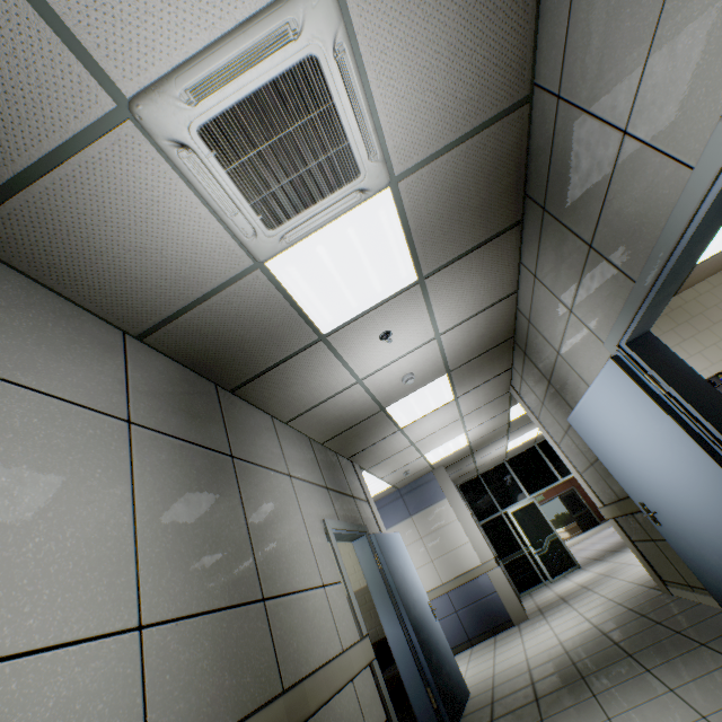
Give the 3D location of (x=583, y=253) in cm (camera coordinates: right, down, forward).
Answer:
(160, -77, 259)

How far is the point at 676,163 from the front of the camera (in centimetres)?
165

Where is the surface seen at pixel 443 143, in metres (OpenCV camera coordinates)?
(0.51, -1.34, 2.23)

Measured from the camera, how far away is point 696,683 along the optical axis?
8.48ft

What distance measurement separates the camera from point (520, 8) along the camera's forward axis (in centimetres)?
183

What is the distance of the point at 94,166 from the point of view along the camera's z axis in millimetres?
1636

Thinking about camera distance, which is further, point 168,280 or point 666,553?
point 666,553

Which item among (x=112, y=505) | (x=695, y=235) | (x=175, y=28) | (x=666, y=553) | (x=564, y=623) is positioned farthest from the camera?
(x=564, y=623)

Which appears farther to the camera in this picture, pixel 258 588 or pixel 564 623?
pixel 564 623

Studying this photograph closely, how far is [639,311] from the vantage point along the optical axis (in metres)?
2.38

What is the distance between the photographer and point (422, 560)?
802 cm

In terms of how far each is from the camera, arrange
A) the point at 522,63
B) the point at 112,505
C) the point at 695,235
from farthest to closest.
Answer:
the point at 522,63, the point at 695,235, the point at 112,505

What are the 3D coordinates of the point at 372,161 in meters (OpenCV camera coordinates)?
(0.07, -1.15, 2.09)

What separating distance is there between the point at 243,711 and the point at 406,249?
289 centimetres

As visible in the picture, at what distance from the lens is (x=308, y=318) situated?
9.77 ft

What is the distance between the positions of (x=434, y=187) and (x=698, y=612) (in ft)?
16.0

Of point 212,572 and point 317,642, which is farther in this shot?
point 317,642

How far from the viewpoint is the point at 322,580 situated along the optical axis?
305 centimetres

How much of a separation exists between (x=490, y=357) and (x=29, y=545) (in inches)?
188

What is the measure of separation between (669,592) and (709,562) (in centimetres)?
231

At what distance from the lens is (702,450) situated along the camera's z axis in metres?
2.38

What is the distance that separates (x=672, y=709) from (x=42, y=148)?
15.9ft

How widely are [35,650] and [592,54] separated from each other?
10.7ft
